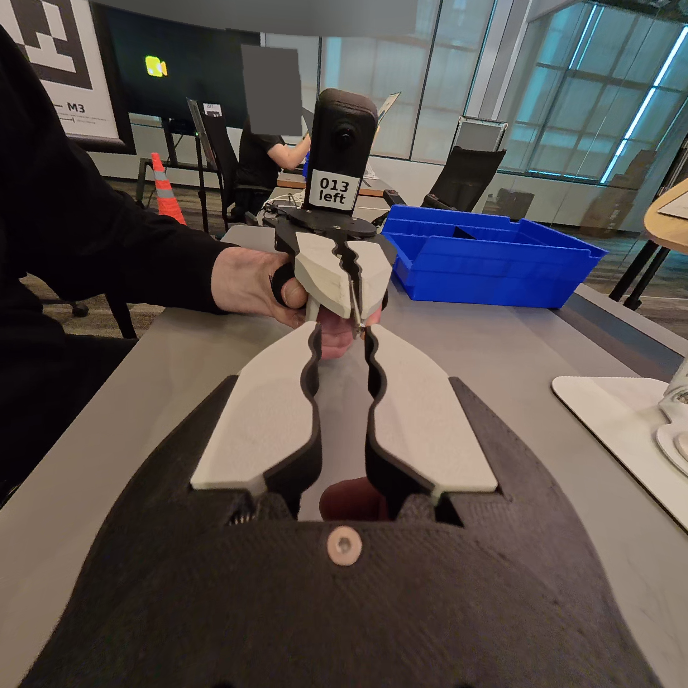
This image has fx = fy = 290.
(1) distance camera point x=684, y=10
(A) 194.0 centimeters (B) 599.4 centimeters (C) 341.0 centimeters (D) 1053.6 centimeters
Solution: C
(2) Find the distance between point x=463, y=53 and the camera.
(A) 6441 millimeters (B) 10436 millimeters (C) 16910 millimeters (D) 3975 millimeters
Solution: D
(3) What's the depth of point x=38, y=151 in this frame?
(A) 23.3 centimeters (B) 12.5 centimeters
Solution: A
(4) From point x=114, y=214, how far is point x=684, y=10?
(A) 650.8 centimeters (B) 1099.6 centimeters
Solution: A
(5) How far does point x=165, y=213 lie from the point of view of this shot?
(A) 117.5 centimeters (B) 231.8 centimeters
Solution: B
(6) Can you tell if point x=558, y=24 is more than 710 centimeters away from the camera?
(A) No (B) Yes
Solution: A
